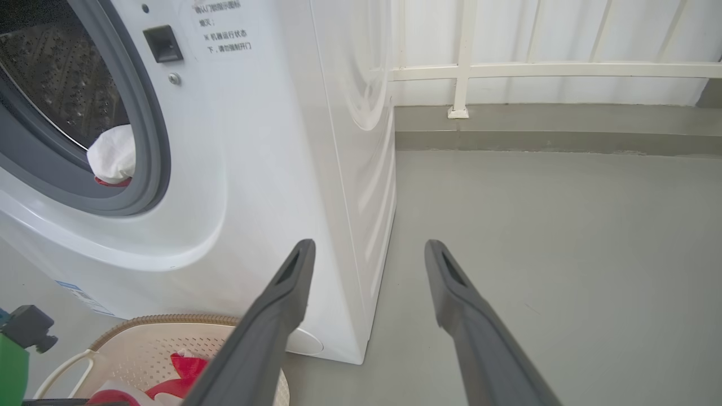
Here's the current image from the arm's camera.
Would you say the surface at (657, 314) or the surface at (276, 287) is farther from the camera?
the surface at (657, 314)
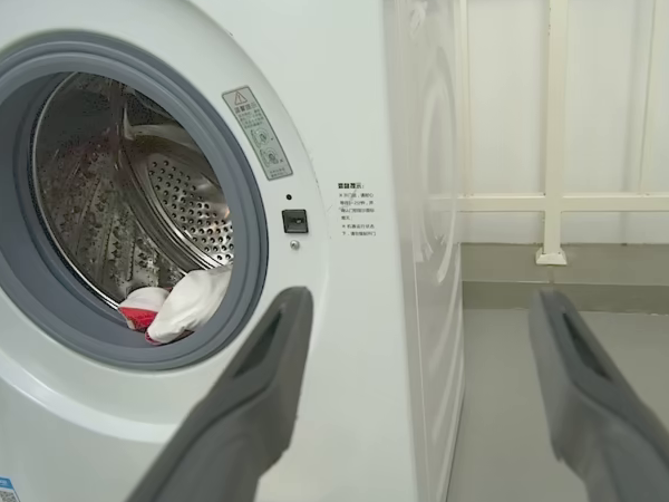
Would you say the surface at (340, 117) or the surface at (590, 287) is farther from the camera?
the surface at (590, 287)
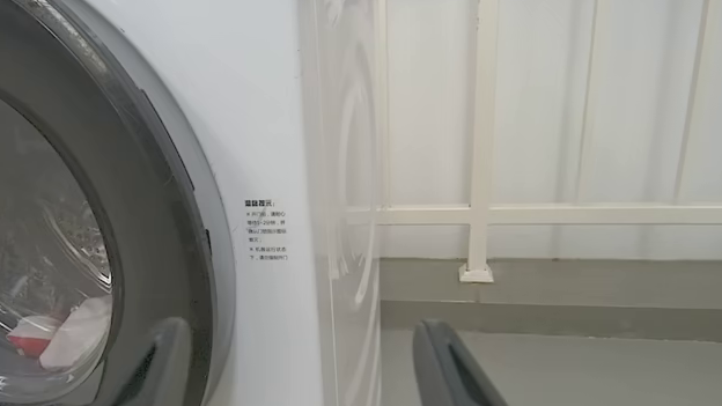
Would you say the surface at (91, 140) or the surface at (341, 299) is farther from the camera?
the surface at (341, 299)
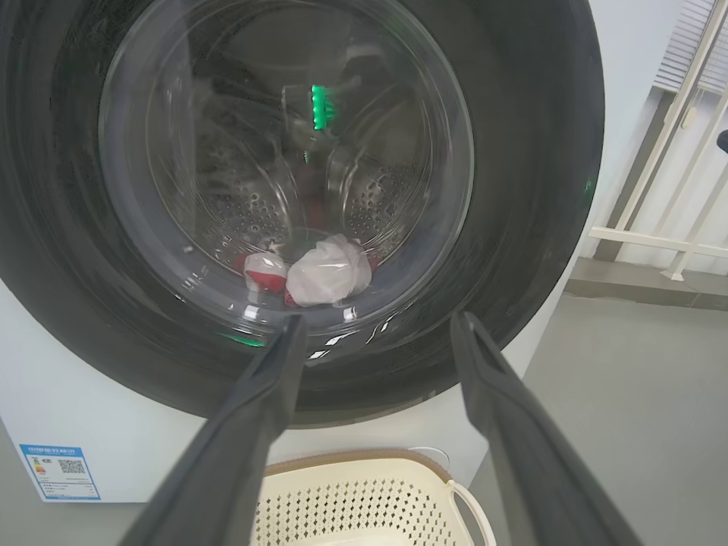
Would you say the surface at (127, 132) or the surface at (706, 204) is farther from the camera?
the surface at (706, 204)
